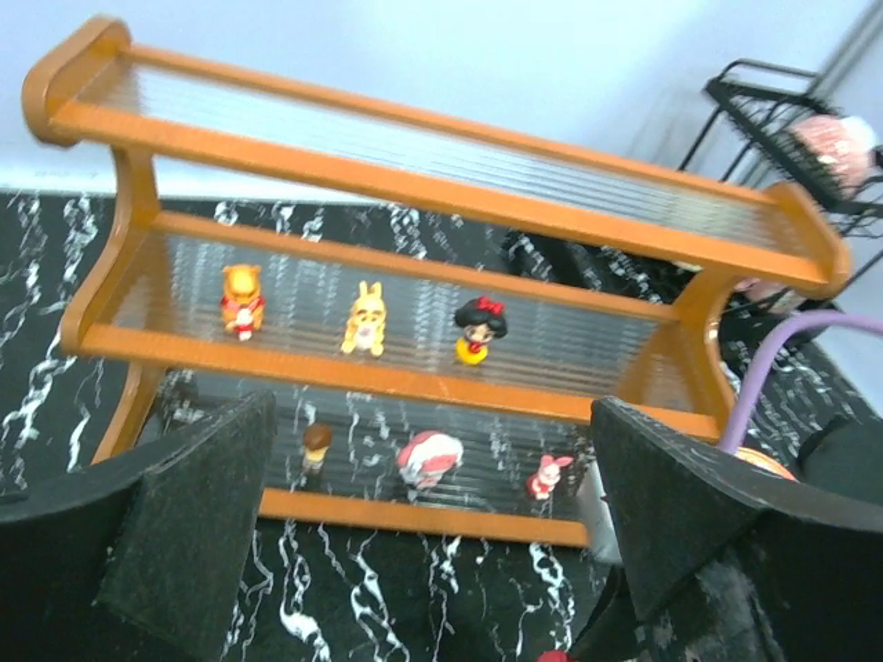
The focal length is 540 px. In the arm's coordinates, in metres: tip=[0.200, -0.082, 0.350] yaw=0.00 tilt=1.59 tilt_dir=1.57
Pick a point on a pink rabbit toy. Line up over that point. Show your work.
Pink rabbit toy: pixel (541, 483)
Where the gripper would land: (333, 658)
Gap right in the image ≈ 0.166 m
Gap up in the image ≈ 0.143 m
Image right, in the arm's axes = (cos(yaw), sin(yaw)) = (cos(0.00), sin(0.00)) = (1.000, 0.000)
Image up, in the arm's axes = (-sin(yaw), cos(yaw)) = (0.000, 1.000)
Move = gap right * image right + gap up * image up = 0.166 * (1.000, 0.000) + 0.143 * (0.000, 1.000) = (0.166, 0.143) m
New position = tip + move = (0.200, -0.082) + (0.166, 0.143) = (0.366, 0.061) m
Length of the move = sqrt(0.166^2 + 0.143^2) = 0.219 m
Lined up already (within 0.02 m)? 0.219 >= 0.02, so no
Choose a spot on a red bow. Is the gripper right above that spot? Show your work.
Red bow: pixel (486, 304)
Where the gripper would land: (333, 658)
Gap right in the image ≈ 0.064 m
Gap up in the image ≈ 0.186 m
Image right, in the arm's axes = (cos(yaw), sin(yaw)) = (cos(0.00), sin(0.00)) = (1.000, 0.000)
Image up, in the arm's axes = (-sin(yaw), cos(yaw)) = (0.000, 1.000)
Move = gap right * image right + gap up * image up = 0.064 * (1.000, 0.000) + 0.186 * (0.000, 1.000) = (0.064, 0.186) m
New position = tip + move = (0.200, -0.082) + (0.064, 0.186) = (0.264, 0.104) m
Length of the move = sqrt(0.064^2 + 0.186^2) = 0.197 m
Lined up (within 0.02 m)? 0.197 >= 0.02, so no
